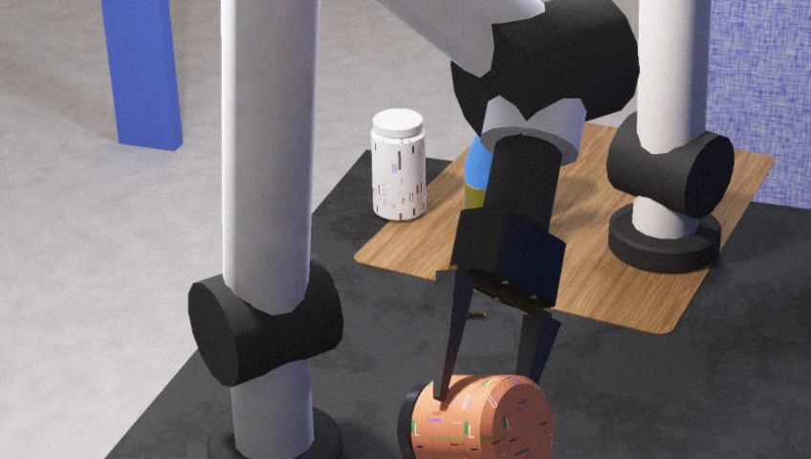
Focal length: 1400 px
<question>Quick one: depth of the jar near <398, 164>? (Unit: feet) Number only.</question>
<answer>6.0</answer>
<question>Need to know if the spot at <253, 274> is further from the camera than the spot at <181, 172>. Answer yes or no.</question>
<answer>no</answer>
<question>Does the spot at <722, 450> appear closer to the camera than the spot at <195, 55> in this picture? Answer yes or no.</question>
<answer>yes</answer>
